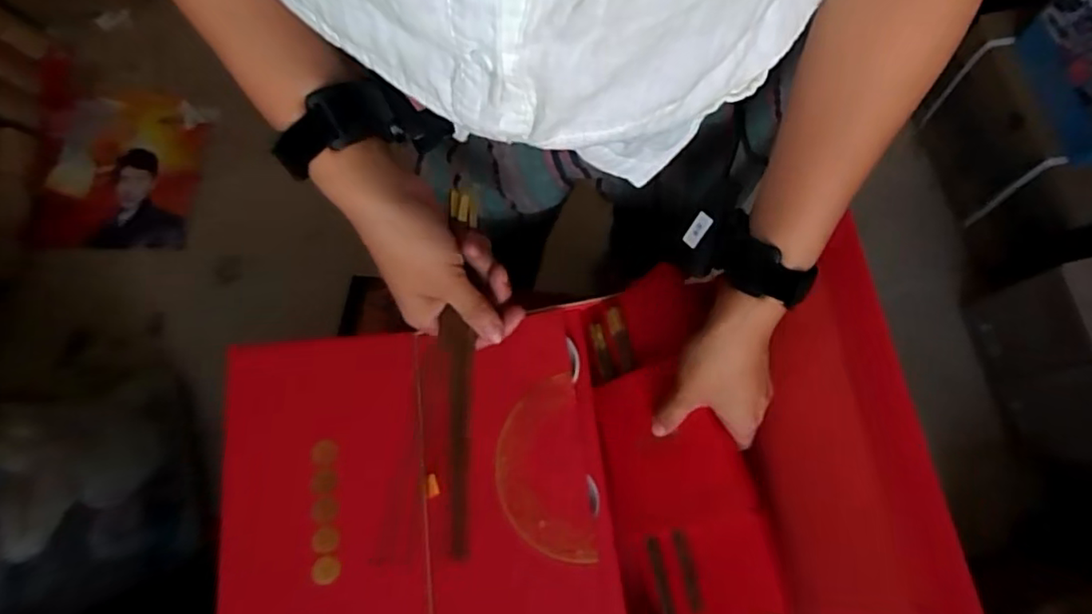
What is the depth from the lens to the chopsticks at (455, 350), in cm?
41.2
